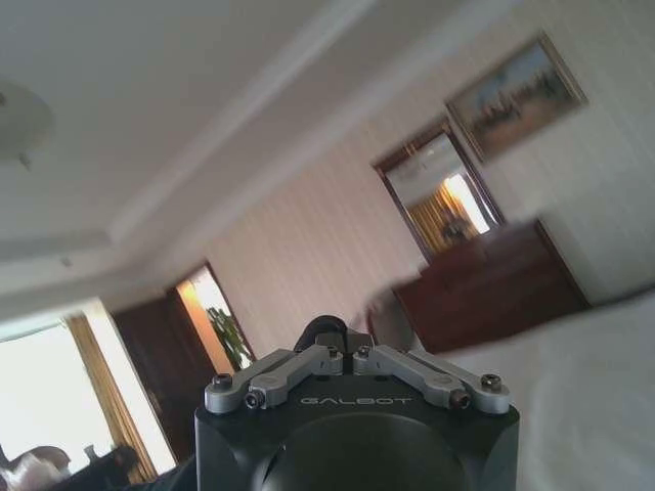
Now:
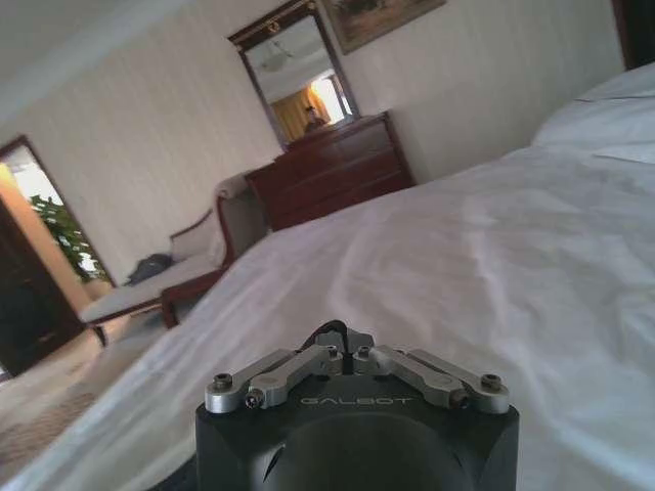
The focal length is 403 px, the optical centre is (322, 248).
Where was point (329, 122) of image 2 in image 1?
[471, 226]
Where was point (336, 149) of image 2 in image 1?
[484, 259]
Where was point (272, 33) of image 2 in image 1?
[409, 153]
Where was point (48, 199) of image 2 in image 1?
[219, 311]
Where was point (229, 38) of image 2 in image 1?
[371, 164]
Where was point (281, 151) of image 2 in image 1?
[426, 264]
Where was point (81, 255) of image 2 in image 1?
[241, 356]
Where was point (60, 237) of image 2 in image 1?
[227, 343]
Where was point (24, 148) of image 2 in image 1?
[205, 268]
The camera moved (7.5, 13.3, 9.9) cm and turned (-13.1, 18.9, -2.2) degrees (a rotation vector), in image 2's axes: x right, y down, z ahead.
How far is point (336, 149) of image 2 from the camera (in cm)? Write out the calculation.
In image 1: (484, 259)
Lens distortion: small
Without the rotation = (484, 259) rotated by (13.1, -18.9, 2.2) degrees = (345, 171)
Shift in y = 171 - 149 = 22 px
Pixels from centre = 171 - 248 = -77 px
Depth = (focal length · move down - pixels from centre · move ahead) / shift = (403 · 13.3 - (-77) · 9.9) / 22 = (5359.9 - (-762.3)) / 22 = 6122.2 / 22 = 278.3 cm
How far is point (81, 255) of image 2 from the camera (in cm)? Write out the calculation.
In image 1: (241, 356)
Lens distortion: small
Without the rotation = (241, 356) rotated by (13.1, -18.9, 2.2) degrees = (90, 262)
Shift in x = 90 - 81 = 9 px, too small to triangulate
Depth by eye ≈ 461.5 cm
